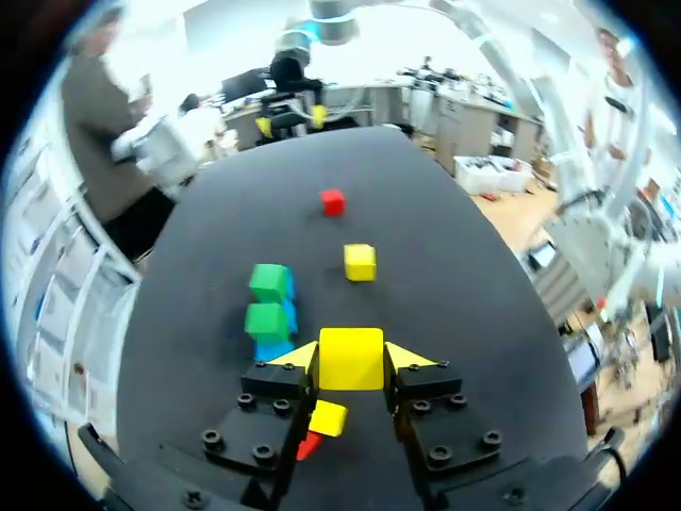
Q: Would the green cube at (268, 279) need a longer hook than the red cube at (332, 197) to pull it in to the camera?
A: No.
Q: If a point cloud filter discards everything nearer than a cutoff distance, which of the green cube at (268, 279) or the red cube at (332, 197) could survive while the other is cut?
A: The red cube.
